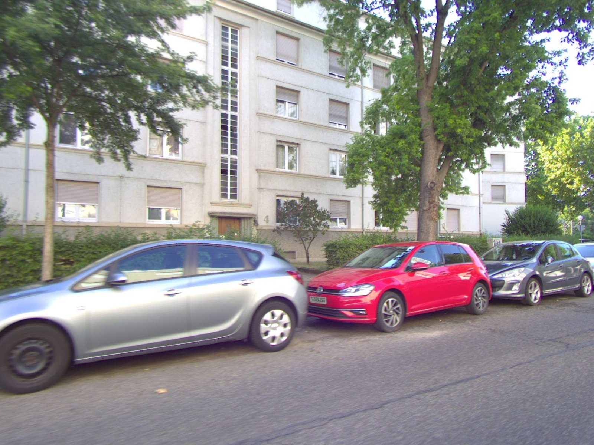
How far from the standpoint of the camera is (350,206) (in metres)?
23.2

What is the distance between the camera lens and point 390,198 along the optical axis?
1586cm

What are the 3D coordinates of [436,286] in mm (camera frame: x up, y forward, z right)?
(-1125, 6697, 2532)

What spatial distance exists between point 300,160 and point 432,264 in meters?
15.3

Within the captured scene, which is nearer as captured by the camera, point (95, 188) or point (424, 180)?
point (424, 180)

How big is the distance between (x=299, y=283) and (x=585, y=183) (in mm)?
46759

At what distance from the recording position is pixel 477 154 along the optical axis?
47.9 ft

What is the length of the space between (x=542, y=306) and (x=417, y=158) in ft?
30.7

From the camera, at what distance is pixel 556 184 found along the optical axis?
44.3 metres

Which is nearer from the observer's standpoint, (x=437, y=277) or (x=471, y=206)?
(x=437, y=277)

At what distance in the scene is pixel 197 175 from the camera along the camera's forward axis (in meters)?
18.0

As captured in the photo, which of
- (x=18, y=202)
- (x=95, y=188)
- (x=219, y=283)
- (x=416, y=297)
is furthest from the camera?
(x=95, y=188)

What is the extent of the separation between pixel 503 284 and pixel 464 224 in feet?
74.4

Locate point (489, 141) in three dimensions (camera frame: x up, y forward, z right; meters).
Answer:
(3.19, 15.19, 7.88)

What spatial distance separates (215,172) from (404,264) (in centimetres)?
1427

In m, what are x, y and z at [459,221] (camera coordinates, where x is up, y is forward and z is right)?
(0.05, 29.15, 12.79)

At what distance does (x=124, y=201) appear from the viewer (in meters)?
16.2

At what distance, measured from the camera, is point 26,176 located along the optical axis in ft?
46.8

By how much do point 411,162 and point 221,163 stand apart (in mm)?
10628

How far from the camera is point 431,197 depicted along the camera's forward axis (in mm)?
14058

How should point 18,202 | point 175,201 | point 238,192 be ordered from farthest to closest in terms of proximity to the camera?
point 238,192 > point 175,201 > point 18,202

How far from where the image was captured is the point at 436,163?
51.5 ft

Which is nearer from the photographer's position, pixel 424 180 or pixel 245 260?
pixel 245 260
